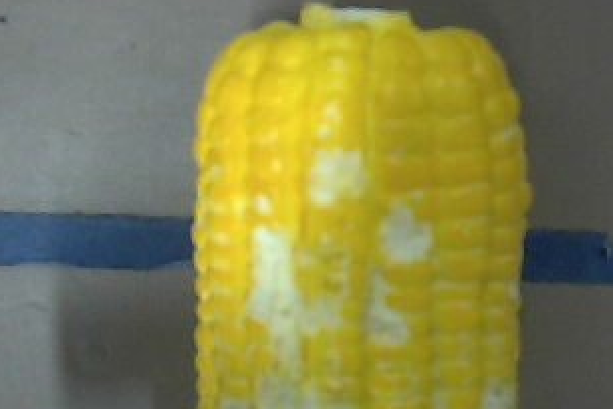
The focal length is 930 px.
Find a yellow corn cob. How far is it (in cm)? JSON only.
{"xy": [361, 146], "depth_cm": 12.1}
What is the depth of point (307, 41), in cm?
12.9
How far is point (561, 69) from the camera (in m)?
0.169
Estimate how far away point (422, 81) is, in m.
0.125
